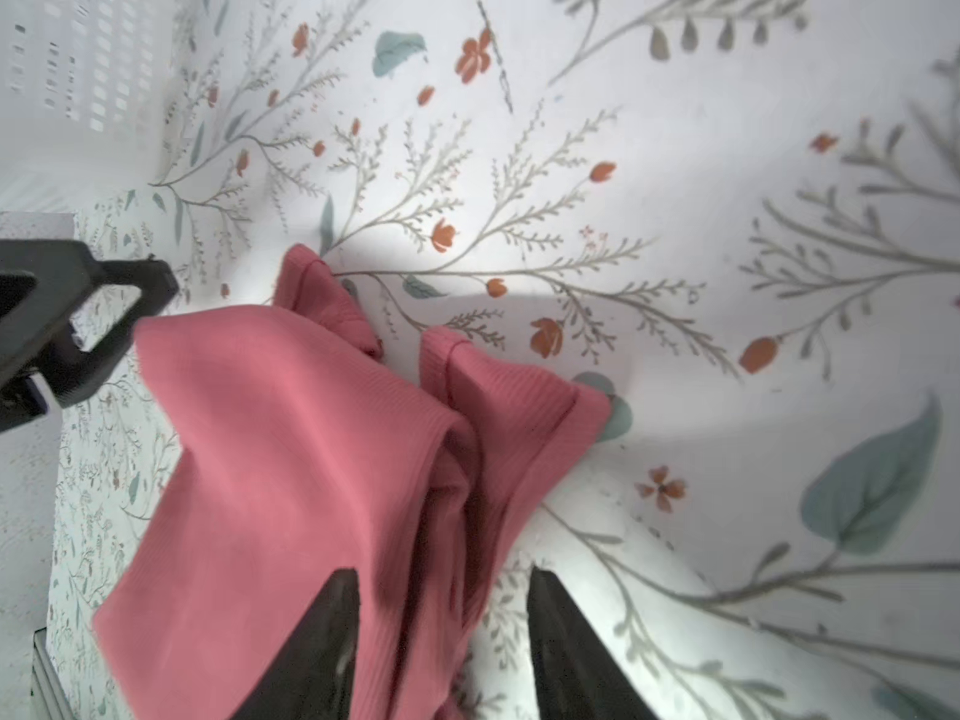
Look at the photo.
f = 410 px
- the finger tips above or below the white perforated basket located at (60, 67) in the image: below
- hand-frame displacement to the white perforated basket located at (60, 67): left: 23.1 cm, up: 12.3 cm, forward: 24.0 cm
